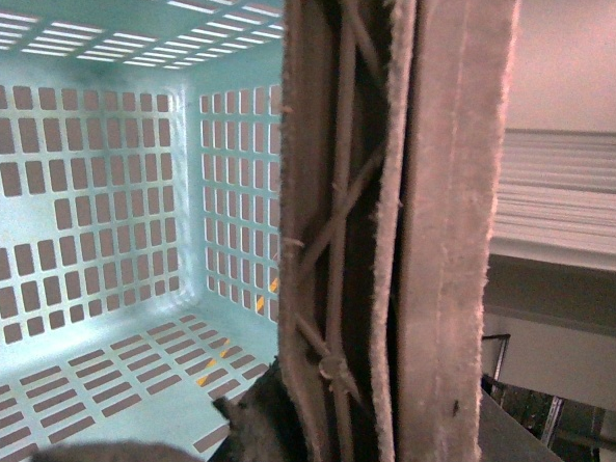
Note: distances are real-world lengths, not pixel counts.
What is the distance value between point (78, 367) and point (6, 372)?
44 millimetres

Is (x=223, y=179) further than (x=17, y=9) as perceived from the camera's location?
Yes

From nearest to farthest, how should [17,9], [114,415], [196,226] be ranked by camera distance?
[17,9] < [114,415] < [196,226]

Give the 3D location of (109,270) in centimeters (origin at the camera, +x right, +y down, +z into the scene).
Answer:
(-15.3, 3.1, 32.1)

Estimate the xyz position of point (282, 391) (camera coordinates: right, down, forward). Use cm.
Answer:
(-0.5, 3.2, 8.2)

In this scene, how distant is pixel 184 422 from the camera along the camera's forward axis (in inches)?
10.16

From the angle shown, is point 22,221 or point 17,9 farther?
point 22,221

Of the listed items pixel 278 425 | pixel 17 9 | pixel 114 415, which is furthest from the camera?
pixel 114 415

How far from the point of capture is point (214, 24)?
0.218 metres

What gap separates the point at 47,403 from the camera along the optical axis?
267 mm

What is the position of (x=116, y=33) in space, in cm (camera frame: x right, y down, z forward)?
(-10.4, -10.7, 22.5)

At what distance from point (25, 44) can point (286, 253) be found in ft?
0.799

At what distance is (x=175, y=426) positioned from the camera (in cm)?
25.5

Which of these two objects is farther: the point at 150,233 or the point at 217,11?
the point at 150,233

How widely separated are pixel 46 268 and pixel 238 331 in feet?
0.483

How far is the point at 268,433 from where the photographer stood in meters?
0.075

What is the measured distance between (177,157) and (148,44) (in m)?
0.103

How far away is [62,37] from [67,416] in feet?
0.739

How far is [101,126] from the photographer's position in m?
0.289

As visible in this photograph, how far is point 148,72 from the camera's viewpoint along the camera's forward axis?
29.8cm

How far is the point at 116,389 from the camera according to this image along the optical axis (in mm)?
280

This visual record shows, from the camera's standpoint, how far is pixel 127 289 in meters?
0.334

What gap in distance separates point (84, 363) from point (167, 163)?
0.162 metres
